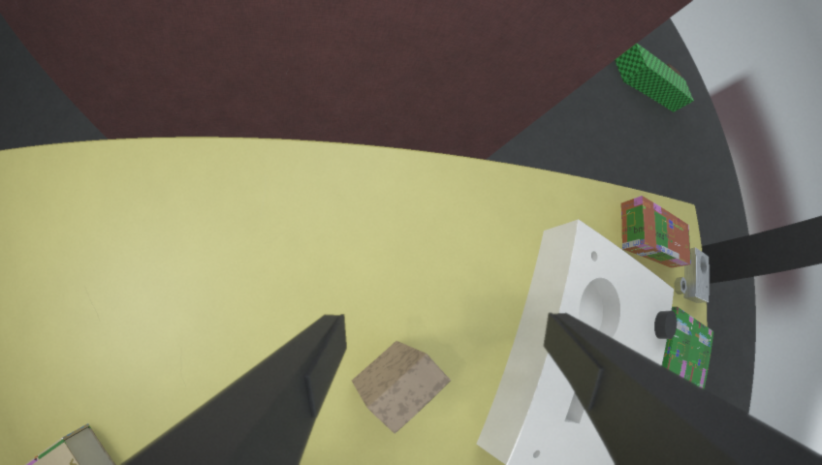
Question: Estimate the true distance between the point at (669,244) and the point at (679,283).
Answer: 8.1 centimetres

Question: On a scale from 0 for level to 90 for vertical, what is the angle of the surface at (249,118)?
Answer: 90 degrees

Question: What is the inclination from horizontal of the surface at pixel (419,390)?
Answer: 0 degrees

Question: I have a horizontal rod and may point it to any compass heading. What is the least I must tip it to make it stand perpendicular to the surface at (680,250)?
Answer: 90 degrees

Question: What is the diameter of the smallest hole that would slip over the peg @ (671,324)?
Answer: 2.7 centimetres

